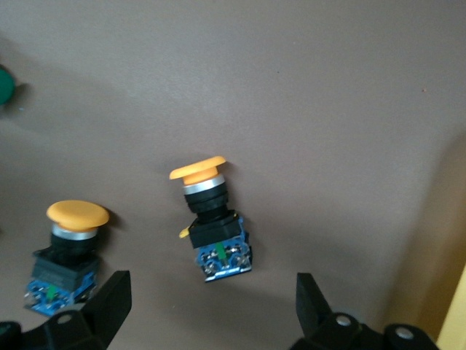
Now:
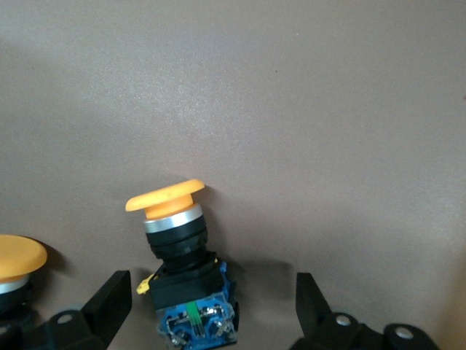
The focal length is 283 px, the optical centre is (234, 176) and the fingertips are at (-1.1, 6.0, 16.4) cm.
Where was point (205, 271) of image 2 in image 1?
[227, 221]
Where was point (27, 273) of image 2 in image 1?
[96, 227]
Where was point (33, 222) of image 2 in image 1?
[96, 191]
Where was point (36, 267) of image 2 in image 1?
[102, 223]
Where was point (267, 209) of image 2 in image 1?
[272, 178]
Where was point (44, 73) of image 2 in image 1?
[98, 76]
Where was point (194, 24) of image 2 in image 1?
[214, 36]
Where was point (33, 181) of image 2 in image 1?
[94, 160]
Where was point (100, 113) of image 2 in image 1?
[143, 107]
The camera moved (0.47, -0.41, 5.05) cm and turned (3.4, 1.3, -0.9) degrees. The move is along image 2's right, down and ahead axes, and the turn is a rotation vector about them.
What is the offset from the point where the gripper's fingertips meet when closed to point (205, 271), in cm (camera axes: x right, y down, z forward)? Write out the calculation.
In image 1: (227, 221)
Lens distortion: small
Corrected for the turn = (227, 221) rotated by (-3.4, -1.3, 0.9) degrees = (220, 238)
Parallax in y = 238 - 271 = -33 px
Pixels from centre = 238 - 176 = 62 px
Depth = (focal length · move down - pixels from centre · move ahead) / parallax = (283 · (-0.41) - 62 · 5.05) / (-33) = (-116.03 - 313.1) / (-33) = -429.13 / (-33) = 13.0 cm
Right of the camera = (x - centre x) · depth / focal length = (205 - 234) · 13.0 / 283 = -1.3 cm
Down from the camera = (y - centre y) · depth / focal length = (271 - 176) · 13.0 / 283 = 4.4 cm
From the fingertips = (right, down, depth) - fingertips = (-1.3, 4.4, 13.0) - (-1.1, 6.0, 16.4) = (-0.2, -1.6, -3.4) cm
Between the fingers? no
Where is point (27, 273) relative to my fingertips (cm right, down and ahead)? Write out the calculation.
In image 1: (96, 227)
Lens distortion: small
Corrected for the turn = (96, 227) rotated by (-3.4, -1.3, 0.9) degrees = (85, 243)
Parallax in x = 85 - 27 = 58 px
Pixels from centre = 85 - 234 = -149 px
Depth = (focal length · move right - pixels from centre · move ahead) / parallax = (283 · 0.47 - (-149) · 5.05) / 58 = (133.01 - (-752.45)) / 58 = 885.46 / 58 = 15.3 cm
Right of the camera ≈ -11.4 cm
Down from the camera ≈ 5.4 cm
From the fingertips = (right, down, depth) - fingertips = (-11.4, 5.4, 15.3) - (-1.1, 6.0, 16.4) = (-10.3, -0.6, -1.1) cm
Between the fingers? no
